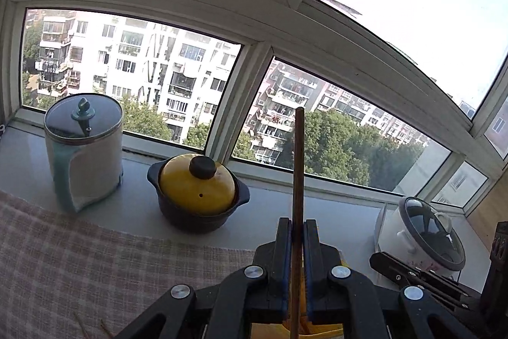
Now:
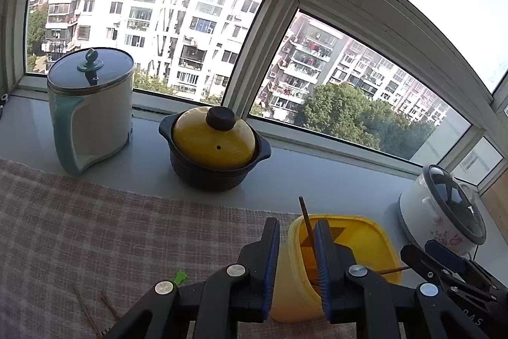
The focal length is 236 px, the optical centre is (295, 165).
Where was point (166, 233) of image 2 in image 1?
[157, 270]
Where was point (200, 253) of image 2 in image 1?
hidden
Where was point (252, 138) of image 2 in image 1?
[232, 185]
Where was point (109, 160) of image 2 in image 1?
[102, 201]
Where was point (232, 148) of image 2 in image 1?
[213, 195]
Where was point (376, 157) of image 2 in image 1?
[357, 191]
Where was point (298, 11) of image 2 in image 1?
[274, 59]
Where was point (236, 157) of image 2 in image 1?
[217, 203]
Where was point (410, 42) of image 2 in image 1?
[382, 82]
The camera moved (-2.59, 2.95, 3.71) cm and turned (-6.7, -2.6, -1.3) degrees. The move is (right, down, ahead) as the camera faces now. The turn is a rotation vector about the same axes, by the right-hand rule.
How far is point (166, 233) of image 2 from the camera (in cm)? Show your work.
Match in image 1: (157, 270)
Lens distortion: too large to triangulate
Estimated depth ≈ 29.7 cm
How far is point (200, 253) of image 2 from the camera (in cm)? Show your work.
Match in image 1: hidden, so can't triangulate
Estimated depth ≈ 30.3 cm
